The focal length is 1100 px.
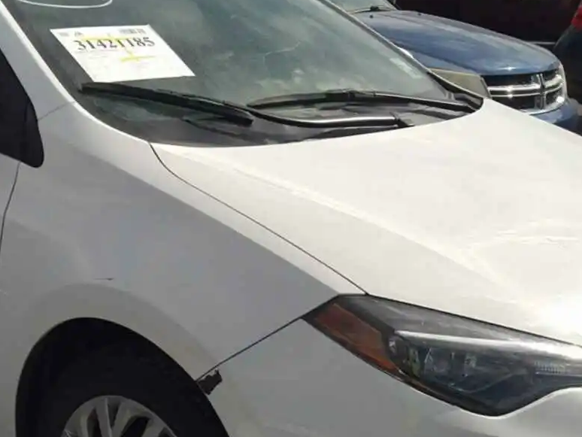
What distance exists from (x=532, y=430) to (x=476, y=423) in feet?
0.35

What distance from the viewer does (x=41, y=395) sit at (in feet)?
8.96

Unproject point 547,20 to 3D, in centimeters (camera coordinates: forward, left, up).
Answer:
(1217, -272, 208)

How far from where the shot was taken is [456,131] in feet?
10.5

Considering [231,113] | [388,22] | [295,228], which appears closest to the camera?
[295,228]

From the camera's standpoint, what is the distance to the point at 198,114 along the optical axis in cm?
281

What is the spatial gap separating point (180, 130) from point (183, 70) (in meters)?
0.35

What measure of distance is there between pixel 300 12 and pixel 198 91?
910mm

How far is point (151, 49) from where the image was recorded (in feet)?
9.88

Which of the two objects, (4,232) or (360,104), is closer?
(4,232)

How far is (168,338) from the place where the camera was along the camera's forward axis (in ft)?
7.62

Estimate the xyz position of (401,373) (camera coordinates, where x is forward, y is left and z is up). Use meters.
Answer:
(2.10, -0.21, -0.30)

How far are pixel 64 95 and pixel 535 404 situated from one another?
136cm

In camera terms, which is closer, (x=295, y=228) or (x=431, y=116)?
(x=295, y=228)

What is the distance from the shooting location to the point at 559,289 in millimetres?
2330

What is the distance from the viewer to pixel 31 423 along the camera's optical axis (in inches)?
110

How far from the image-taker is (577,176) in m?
3.05

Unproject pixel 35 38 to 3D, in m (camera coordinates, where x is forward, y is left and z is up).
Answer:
(2.85, 0.65, 0.46)

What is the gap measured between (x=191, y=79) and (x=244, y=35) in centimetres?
41

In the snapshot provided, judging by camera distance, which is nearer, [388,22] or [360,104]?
[360,104]

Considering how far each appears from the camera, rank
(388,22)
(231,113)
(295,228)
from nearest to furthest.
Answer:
1. (295,228)
2. (231,113)
3. (388,22)

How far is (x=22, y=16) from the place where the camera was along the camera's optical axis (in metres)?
2.91

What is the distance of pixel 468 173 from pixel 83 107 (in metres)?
0.97
